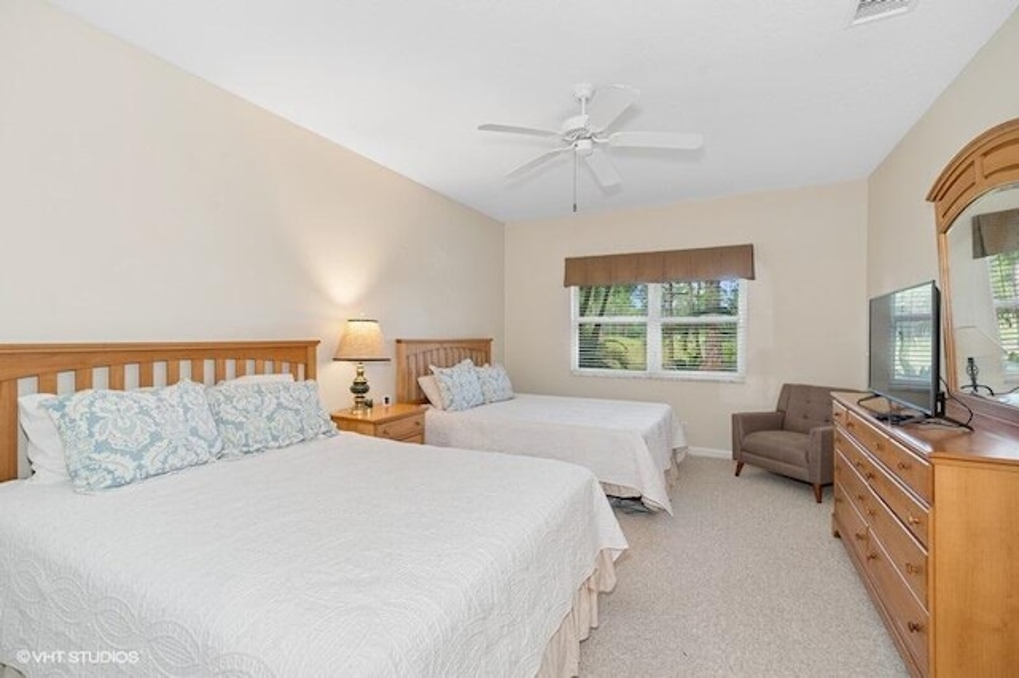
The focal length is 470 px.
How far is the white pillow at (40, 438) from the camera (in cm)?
188.8
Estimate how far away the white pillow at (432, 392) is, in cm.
409.8
